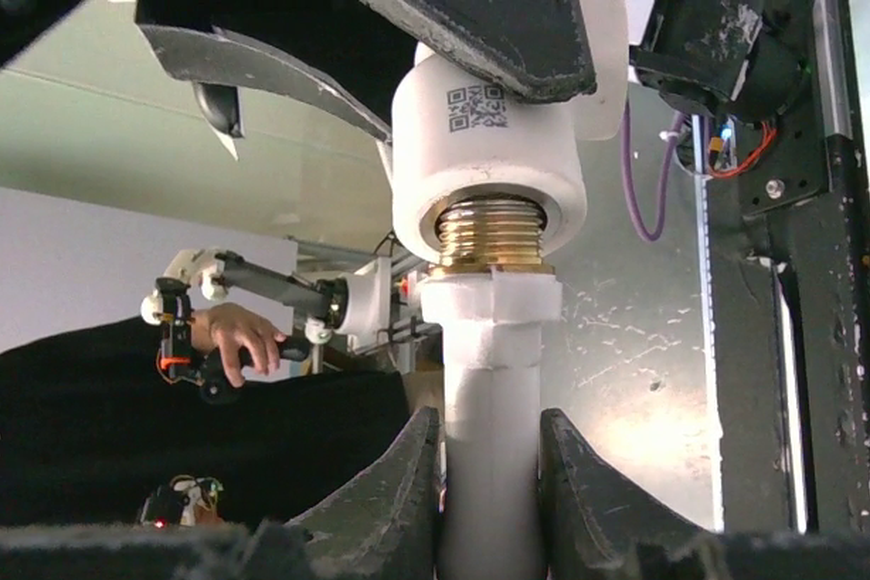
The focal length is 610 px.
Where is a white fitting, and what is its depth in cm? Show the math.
Position in the image: (482, 142)
Edges: (393, 154), (575, 154)
Apparent span = 575 - 393 = 182 px
Actual span: about 3.4 cm
Distance from the camera = focal length * actual span / apparent span = 610 * 3.4 / 182 = 11.4 cm
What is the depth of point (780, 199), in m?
0.473
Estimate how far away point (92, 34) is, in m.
1.370
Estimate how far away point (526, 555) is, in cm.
11.4
